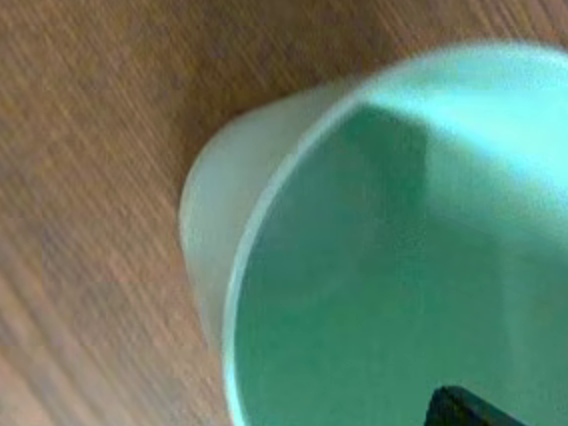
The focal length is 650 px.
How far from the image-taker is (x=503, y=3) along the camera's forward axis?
19.3cm

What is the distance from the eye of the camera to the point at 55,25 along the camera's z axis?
153mm

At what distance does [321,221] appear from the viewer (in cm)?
17.8

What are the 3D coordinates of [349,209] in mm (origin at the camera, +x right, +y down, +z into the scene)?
(17, -1, 179)

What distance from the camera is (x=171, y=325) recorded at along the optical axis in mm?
177

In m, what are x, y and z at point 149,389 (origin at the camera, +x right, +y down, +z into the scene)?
(-0.038, 0.049, 0.178)

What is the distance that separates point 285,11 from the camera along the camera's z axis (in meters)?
0.17

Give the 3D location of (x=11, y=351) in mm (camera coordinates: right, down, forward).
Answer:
(-72, 37, 163)

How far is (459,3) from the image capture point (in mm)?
188

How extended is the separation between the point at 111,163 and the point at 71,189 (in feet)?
0.04

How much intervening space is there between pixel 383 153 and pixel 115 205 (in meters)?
0.07

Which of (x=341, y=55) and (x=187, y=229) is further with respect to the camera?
(x=341, y=55)

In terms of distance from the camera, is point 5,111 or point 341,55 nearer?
point 5,111

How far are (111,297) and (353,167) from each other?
7.3 cm

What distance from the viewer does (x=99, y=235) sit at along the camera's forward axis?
166mm

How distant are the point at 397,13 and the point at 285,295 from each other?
82 mm

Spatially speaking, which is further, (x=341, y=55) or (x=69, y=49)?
(x=341, y=55)

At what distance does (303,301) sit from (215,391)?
0.04 m

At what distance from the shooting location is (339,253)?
18.1 centimetres

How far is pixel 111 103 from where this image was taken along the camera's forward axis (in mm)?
161

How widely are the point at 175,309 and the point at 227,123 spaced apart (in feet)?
0.17
